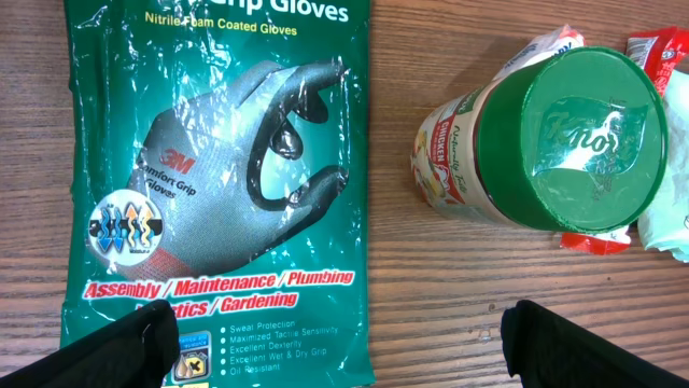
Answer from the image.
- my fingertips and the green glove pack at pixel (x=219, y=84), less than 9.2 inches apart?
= Yes.
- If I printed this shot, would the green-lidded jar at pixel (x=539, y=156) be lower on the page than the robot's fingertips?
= No.
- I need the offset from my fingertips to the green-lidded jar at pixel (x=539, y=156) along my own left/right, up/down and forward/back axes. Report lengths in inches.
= right by 2.6, up by 1.3, forward by 1.6
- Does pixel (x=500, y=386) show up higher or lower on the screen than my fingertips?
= Lower.
